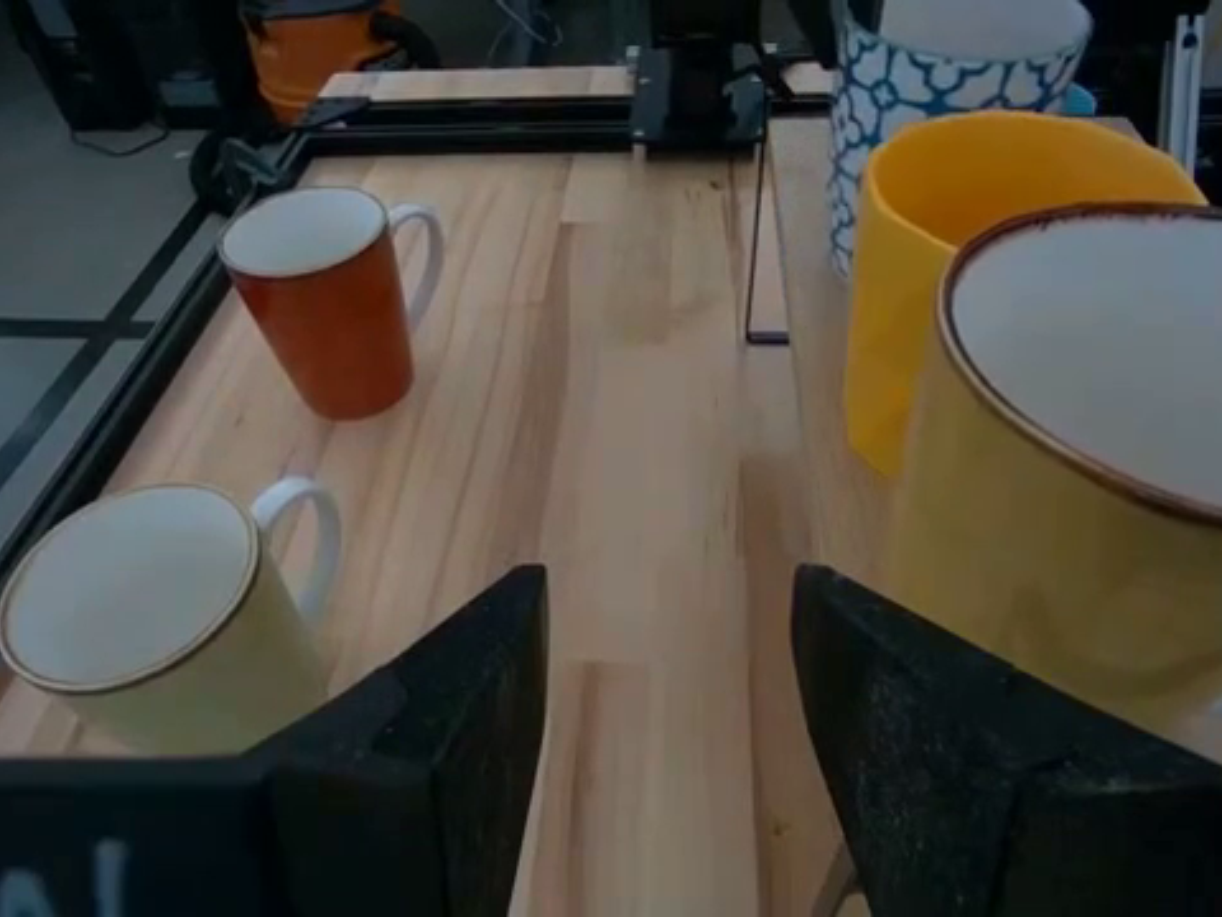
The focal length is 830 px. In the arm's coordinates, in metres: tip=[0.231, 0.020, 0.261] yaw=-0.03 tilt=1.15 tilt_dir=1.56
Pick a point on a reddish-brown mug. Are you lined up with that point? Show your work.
Reddish-brown mug: at (327, 301)
Where the gripper would land if it went straight down: below the image
Gap right in the image ~ -0.177 m
Gap up in the image ~ 0.328 m
Image right, in the arm's axes = (cos(yaw), sin(yaw)) = (cos(-0.03), sin(-0.03)) = (1.000, -0.030)
Image up, in the arm's axes = (-sin(yaw), cos(yaw)) = (0.030, 1.000)
Move = gap right * image right + gap up * image up = -0.177 * (1.000, -0.030) + 0.328 * (0.030, 1.000) = (-0.167, 0.333) m
Target = tip + move = (0.231, 0.020) + (-0.167, 0.333) = (0.064, 0.353) m
Length of the move = sqrt((-0.167)**2 + 0.333**2) = 0.373 m
Lined up (within 0.02 m)? 0.373 >= 0.02, so no
